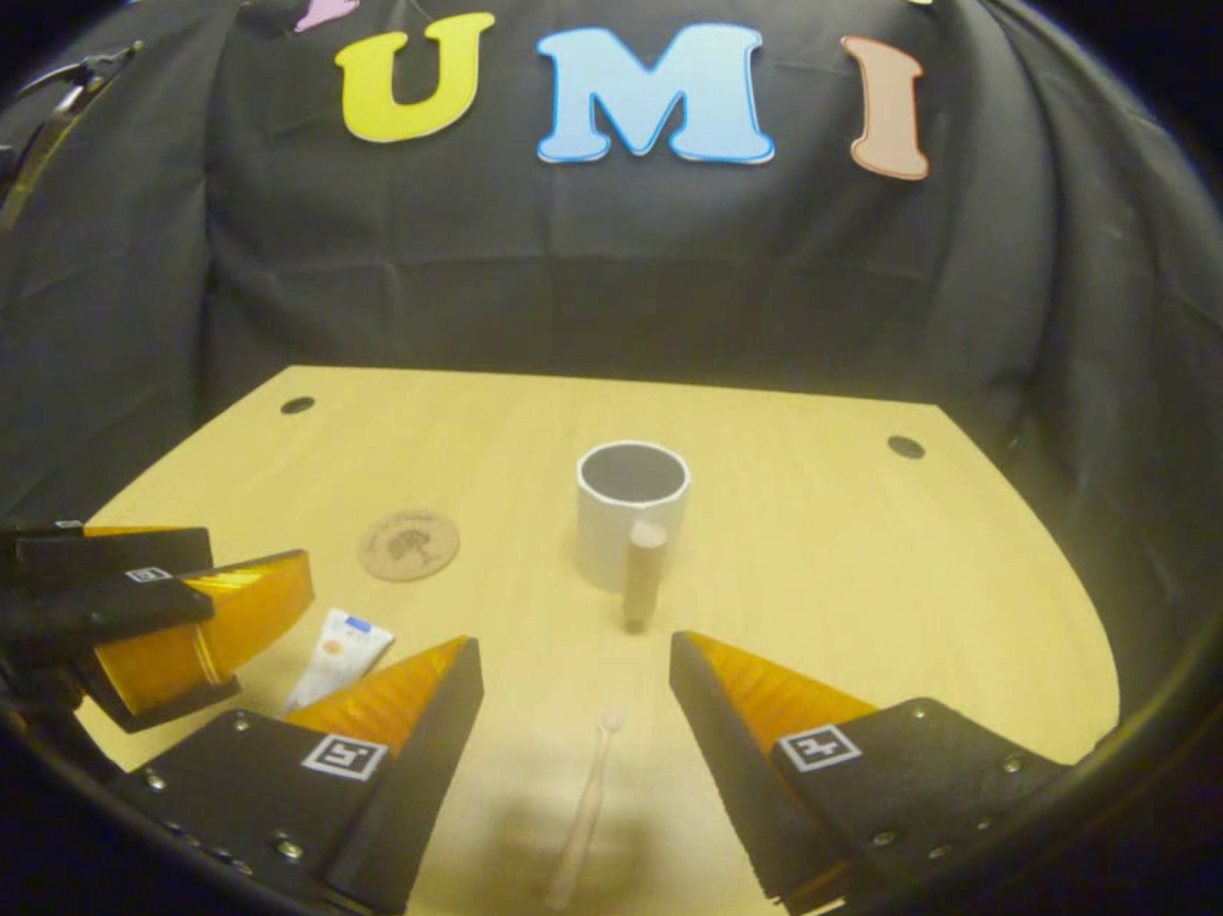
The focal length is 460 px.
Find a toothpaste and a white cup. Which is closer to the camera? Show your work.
Toothpaste: pixel (347, 650), depth ≈ 25.7 cm
White cup: pixel (629, 474), depth ≈ 35.8 cm
Comparison: 25.7 < 35.8
Answer: toothpaste
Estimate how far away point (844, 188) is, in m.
0.600
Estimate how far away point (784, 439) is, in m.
0.508
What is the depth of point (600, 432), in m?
0.531
